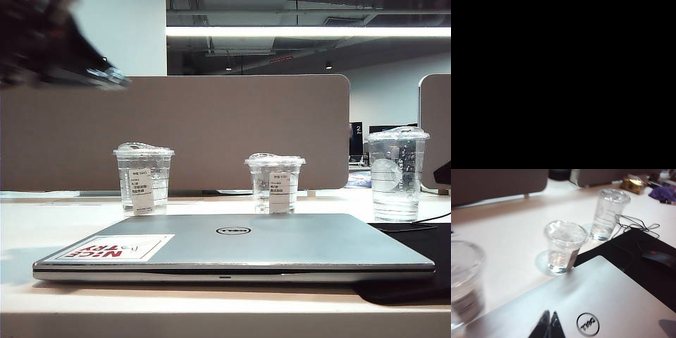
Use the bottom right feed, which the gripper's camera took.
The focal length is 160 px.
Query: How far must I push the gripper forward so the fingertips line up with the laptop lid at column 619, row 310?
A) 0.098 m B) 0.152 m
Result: B)
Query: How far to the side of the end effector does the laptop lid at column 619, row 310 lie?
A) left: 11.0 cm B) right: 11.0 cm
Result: B)
